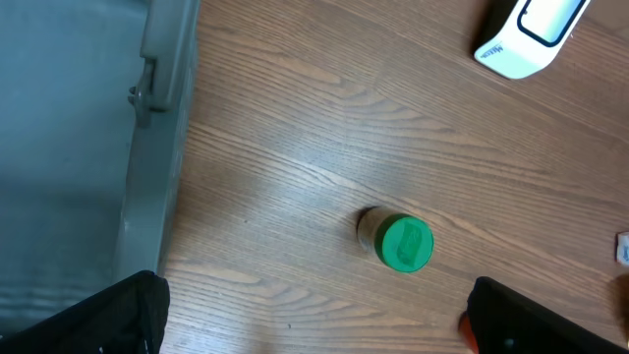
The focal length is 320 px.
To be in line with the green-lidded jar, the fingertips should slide nine centimetres right.
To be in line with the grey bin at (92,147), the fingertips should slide twenty-five centimetres left.
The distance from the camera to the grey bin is thirty-six centimetres.
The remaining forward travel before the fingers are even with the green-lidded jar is twenty-two centimetres.
